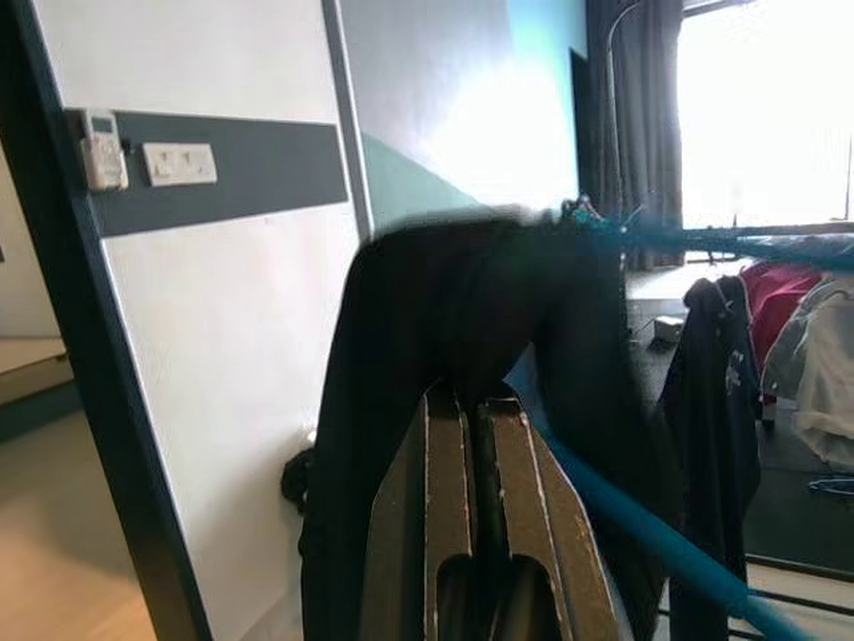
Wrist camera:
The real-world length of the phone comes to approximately 12.5 centimetres.
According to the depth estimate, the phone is 85.7 centimetres from the camera.
